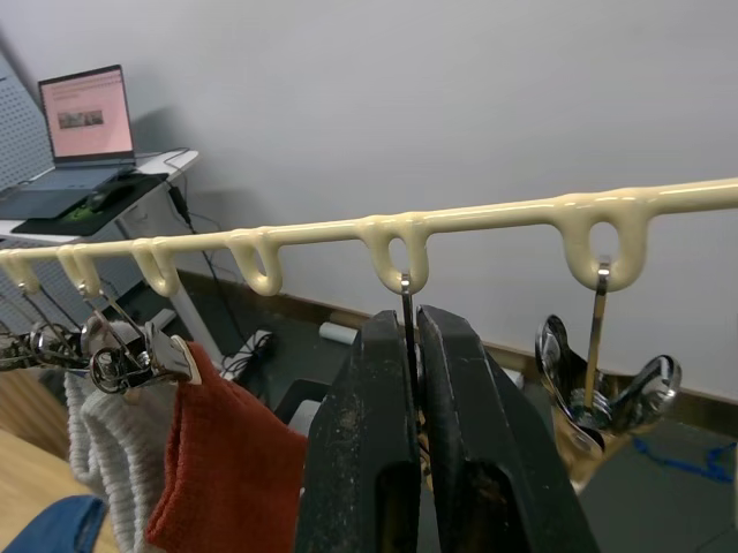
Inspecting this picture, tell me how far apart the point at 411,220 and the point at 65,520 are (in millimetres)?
421

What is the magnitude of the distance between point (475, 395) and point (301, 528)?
0.03m

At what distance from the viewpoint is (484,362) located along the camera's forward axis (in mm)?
76

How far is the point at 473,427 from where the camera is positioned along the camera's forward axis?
6.2 cm

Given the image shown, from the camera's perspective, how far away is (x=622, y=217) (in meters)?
0.09

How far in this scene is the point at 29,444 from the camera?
1.455ft

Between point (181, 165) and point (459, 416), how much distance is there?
1144 mm

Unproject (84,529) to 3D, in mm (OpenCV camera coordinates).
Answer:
(-221, 200, 346)

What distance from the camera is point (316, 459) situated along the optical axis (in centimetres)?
6.2

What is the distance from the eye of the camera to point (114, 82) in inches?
42.59

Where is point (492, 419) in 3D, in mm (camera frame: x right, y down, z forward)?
(18, 21, 64)

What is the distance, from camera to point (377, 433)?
0.203ft

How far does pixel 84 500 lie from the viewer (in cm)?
37.2

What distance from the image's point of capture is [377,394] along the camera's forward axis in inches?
2.68

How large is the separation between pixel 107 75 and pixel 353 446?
4.273 ft

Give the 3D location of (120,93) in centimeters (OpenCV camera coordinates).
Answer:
(-60.8, -44.2, 109.1)
